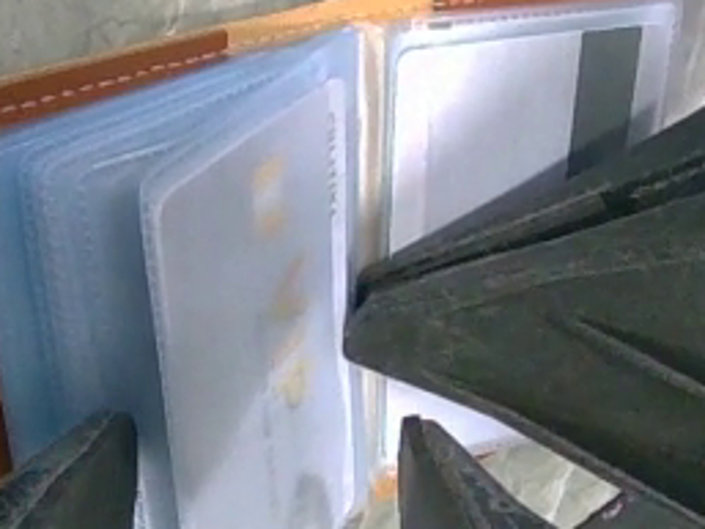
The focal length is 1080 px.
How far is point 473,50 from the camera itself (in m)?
0.185

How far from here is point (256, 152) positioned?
0.154 m

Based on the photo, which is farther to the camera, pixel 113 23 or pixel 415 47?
pixel 415 47

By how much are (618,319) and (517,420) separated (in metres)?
0.027

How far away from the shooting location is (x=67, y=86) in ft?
0.458

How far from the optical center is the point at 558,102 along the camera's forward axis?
0.199m

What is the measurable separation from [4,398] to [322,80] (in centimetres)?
6.7

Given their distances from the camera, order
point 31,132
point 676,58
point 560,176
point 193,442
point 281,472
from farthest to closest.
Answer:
point 676,58, point 560,176, point 281,472, point 193,442, point 31,132

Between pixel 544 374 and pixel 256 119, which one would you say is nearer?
pixel 256 119

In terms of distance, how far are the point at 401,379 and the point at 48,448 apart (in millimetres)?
72

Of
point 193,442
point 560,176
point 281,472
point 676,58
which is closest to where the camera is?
point 193,442

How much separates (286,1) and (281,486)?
0.259 ft

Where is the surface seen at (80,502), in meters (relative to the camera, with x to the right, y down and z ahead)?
(-0.033, 0.029, 0.127)

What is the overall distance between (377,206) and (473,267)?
2.1 centimetres

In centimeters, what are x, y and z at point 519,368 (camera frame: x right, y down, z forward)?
(2.8, 1.8, 18.3)

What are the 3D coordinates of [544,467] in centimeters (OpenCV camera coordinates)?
(2.2, 2.3, 12.3)

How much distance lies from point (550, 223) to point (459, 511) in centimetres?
7.9

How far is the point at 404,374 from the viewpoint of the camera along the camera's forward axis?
0.188m

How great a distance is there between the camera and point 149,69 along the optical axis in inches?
5.84

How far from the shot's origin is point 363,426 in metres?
0.201

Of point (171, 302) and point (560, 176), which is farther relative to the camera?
point (560, 176)

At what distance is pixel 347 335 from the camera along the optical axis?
0.187 meters

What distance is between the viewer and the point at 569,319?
0.176 meters
